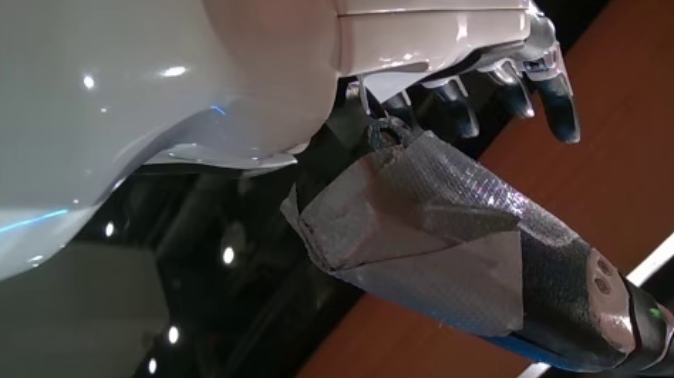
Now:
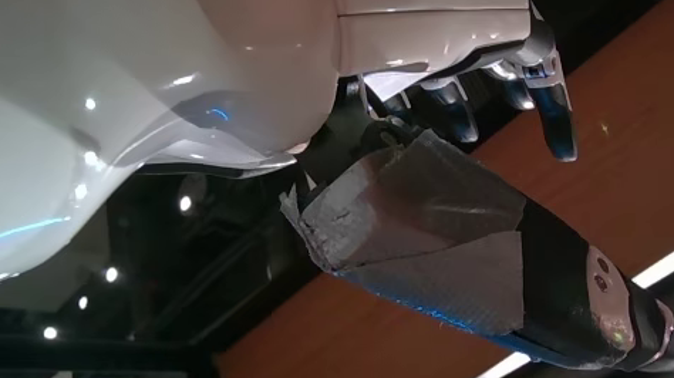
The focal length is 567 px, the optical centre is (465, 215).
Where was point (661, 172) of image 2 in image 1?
[652, 153]
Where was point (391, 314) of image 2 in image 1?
[424, 334]
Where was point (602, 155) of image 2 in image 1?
[593, 147]
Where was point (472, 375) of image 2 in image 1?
out of view
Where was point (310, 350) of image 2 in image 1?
out of view
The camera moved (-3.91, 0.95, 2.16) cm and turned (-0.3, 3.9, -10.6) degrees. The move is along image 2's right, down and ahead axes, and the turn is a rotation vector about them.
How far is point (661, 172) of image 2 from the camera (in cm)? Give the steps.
Same point in image 1: (652, 153)
Lens distortion: small
Without the rotation = (652, 153) rotated by (0.3, -3.9, 10.6) degrees = (619, 183)
Parallax in x = 619 - 661 = -42 px
Pixels from centre = 619 - 465 = 154 px
Depth = (focal length · move right - pixels from centre · move ahead) / parallax = (567 · (-3.91) - 154 · 2.16) / (-42) = (-2216.97 - 332.64) / (-42) = -2549.61 / (-42) = 60.7 cm
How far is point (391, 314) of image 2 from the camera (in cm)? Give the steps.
Same point in image 1: (424, 334)
Lens distortion: small
Without the rotation = (424, 334) rotated by (0.3, -3.9, 10.6) degrees = (364, 319)
Parallax in x = 364 - 391 = -27 px
Pixels from centre = 364 - 465 = -101 px
Depth = (focal length · move right - pixels from centre · move ahead) / parallax = (567 · (-3.91) - (-101) · 2.16) / (-27) = (-2216.97 - (-218.16)) / (-27) = -1998.81 / (-27) = 74.0 cm
